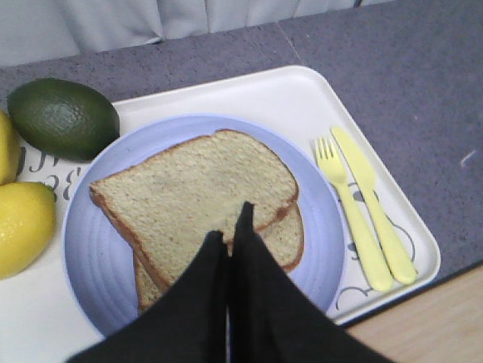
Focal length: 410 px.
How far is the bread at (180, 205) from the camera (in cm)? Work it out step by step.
Real size ≈ 13.7 cm
Edge pixels: (124, 238), (272, 152)
Size in pixels = √((272 - 124)² + (238 - 152)²) = 171 px
Distance = focal length × real size / size in pixels = 410 × 13.7 / 171 = 32.8 cm
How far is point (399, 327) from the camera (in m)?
0.325
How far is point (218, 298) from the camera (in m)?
0.091
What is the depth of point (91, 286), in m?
0.293
